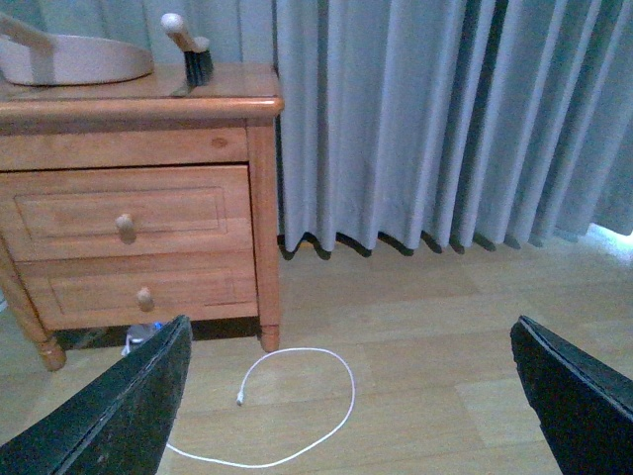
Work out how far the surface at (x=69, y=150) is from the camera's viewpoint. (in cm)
55.5 centimetres
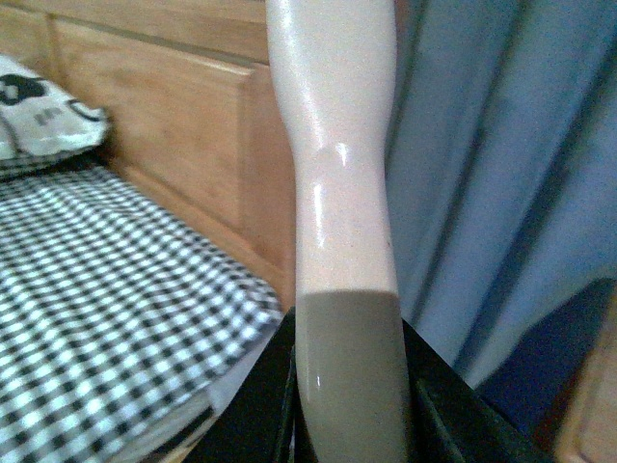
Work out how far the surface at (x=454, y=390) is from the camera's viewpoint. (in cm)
6.9 centimetres
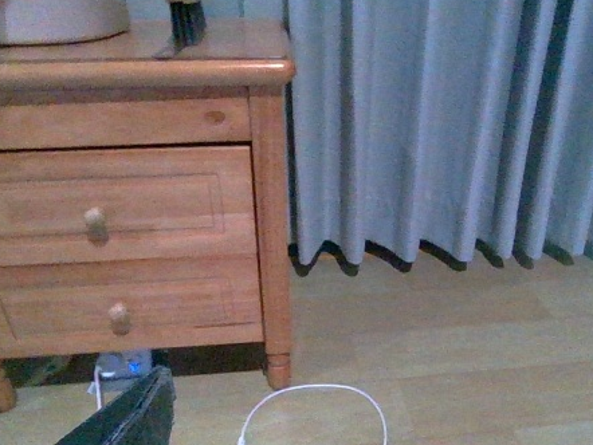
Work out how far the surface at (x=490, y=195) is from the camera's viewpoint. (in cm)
102.6 centimetres
